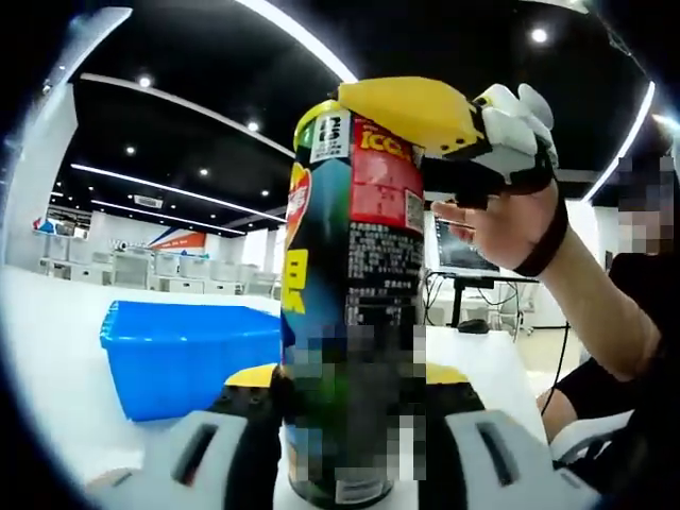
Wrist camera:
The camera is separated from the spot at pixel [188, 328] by 24.4 cm.
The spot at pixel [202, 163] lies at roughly 323.4 cm from the camera.
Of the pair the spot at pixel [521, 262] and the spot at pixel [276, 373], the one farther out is the spot at pixel [521, 262].
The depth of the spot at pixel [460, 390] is 7.0 cm.
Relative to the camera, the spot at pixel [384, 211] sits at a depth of 8.0 cm.
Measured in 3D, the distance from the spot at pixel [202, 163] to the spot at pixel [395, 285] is 452.8 cm.
